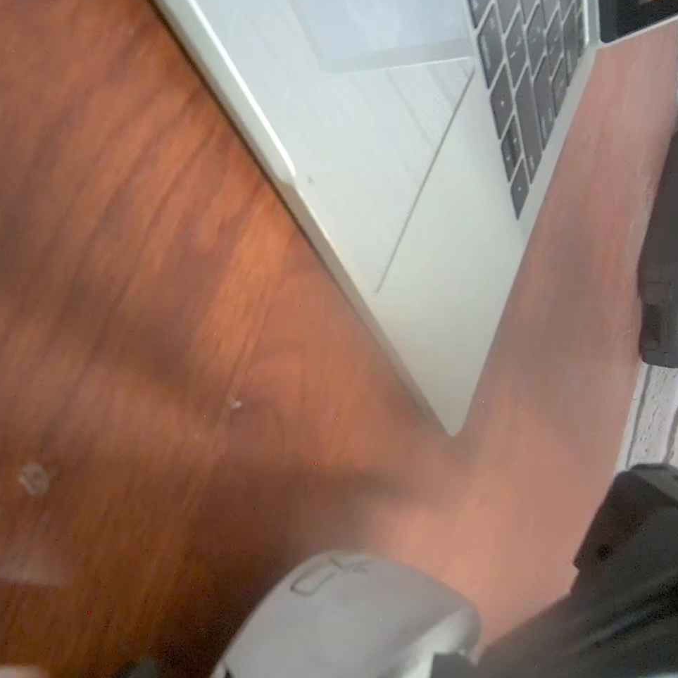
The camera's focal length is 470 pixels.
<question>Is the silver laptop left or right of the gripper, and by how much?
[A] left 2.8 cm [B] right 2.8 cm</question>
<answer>B</answer>
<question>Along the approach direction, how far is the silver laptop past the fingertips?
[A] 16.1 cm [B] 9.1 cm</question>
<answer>B</answer>
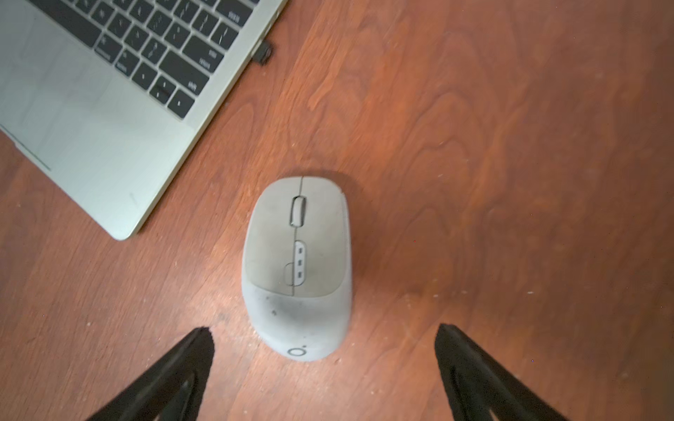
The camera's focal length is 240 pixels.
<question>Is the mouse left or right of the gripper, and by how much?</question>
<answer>left 1.7 cm</answer>
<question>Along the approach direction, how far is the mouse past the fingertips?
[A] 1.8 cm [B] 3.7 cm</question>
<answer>B</answer>
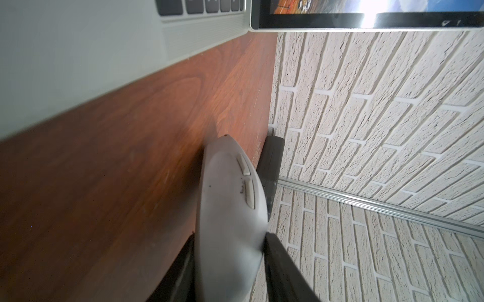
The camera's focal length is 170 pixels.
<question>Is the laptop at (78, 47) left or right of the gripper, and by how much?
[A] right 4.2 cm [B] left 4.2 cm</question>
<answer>B</answer>
